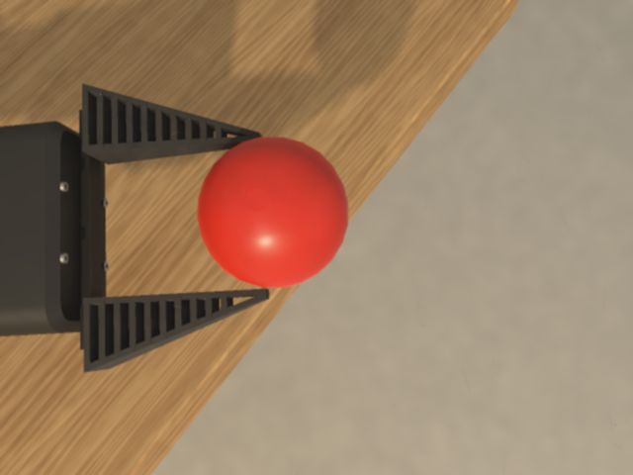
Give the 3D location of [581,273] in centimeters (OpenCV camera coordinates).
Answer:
(48.8, 6.7, 126.1)

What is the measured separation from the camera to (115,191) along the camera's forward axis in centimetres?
50.9

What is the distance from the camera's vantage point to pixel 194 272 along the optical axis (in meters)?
0.47

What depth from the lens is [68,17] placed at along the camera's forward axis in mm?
600

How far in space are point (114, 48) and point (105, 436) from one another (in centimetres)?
32.5

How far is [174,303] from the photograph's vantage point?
33.2 cm

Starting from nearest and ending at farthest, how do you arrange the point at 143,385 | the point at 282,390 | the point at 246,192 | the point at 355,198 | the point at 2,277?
the point at 246,192
the point at 2,277
the point at 143,385
the point at 355,198
the point at 282,390

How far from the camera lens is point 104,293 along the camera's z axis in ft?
1.17

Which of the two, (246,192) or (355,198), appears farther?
(355,198)

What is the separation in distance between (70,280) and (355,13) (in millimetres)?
361

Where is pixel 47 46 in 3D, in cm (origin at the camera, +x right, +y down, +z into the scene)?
(-23.0, -16.4, 58.5)

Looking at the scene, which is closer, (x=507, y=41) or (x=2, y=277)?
(x=2, y=277)

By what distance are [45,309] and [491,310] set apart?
1.03m

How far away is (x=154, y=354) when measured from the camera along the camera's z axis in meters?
0.45

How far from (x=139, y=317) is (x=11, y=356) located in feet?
0.58

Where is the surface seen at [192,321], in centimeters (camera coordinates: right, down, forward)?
(-5.8, 3.9, 31.9)

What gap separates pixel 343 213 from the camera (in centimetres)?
31.0

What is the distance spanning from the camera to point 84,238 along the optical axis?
1.096 ft

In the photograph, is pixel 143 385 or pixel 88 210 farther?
pixel 143 385

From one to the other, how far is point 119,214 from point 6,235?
0.605 feet

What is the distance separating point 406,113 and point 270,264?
0.27 m

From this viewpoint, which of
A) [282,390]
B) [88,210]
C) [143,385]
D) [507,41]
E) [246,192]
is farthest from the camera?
[507,41]

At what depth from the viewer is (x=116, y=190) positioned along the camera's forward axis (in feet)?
1.67
